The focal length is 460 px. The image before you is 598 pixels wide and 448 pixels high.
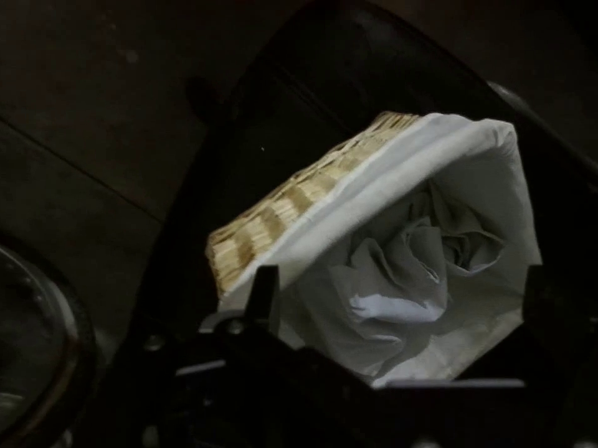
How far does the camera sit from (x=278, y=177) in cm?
51.1

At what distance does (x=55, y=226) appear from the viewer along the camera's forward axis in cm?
81.7

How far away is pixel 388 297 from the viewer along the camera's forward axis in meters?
0.442

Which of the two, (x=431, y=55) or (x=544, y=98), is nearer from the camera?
(x=431, y=55)

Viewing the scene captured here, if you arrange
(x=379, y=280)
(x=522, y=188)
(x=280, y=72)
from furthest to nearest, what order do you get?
1. (x=280, y=72)
2. (x=379, y=280)
3. (x=522, y=188)

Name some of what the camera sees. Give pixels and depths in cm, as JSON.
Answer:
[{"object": "crumpled grey-white towel", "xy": [395, 267], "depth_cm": 44.6}]

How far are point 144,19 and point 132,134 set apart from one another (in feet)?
0.620

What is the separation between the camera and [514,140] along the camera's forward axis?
35.2cm

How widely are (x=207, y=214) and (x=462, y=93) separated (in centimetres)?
31.2

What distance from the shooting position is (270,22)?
0.805m

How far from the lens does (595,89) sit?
3.329 feet

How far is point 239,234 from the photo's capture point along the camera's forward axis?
1.495 ft

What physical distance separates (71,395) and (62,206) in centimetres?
32.1

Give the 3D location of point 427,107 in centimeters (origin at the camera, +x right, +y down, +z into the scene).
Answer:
(13.9, -12.5, 48.7)

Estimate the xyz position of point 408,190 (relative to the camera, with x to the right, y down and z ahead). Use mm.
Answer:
(84, -26, 346)

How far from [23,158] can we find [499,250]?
29.11 inches

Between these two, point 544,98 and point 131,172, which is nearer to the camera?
point 131,172

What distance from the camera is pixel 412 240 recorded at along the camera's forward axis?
44.1 cm
